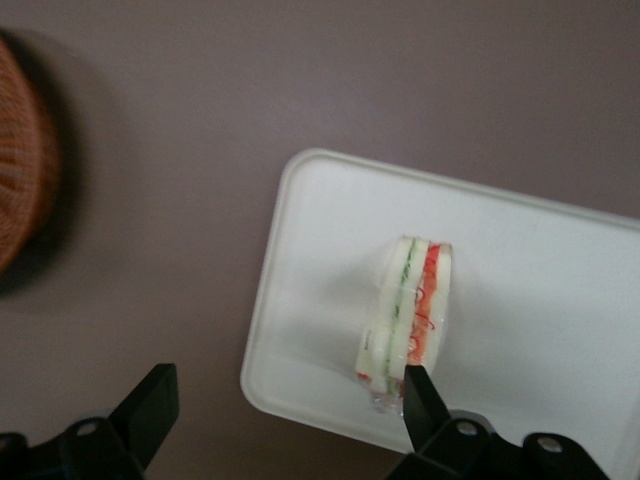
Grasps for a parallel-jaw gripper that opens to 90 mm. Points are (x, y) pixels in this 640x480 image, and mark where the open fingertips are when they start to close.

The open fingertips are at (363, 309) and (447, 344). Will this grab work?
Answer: Yes

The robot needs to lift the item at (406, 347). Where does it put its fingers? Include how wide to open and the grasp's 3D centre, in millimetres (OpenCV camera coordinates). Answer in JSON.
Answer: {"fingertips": [[363, 301], [452, 333]], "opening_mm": 79, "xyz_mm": [73, 62, 332]}

